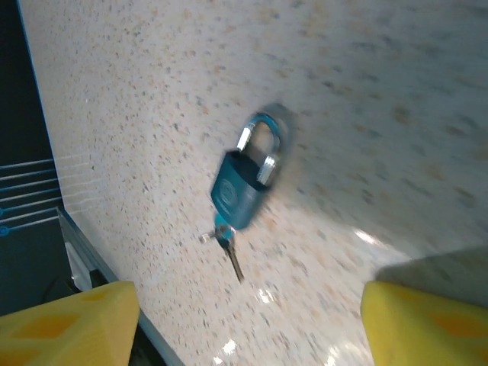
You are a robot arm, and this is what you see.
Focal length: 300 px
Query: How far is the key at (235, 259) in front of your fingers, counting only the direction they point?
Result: 4.7 centimetres.
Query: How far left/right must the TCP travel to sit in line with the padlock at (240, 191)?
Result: 0.3 centimetres to the left.
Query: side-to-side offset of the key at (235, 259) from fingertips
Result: 0.6 centimetres to the left.
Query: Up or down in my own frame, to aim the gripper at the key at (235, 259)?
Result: Down.
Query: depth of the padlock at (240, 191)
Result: 11.4 centimetres.
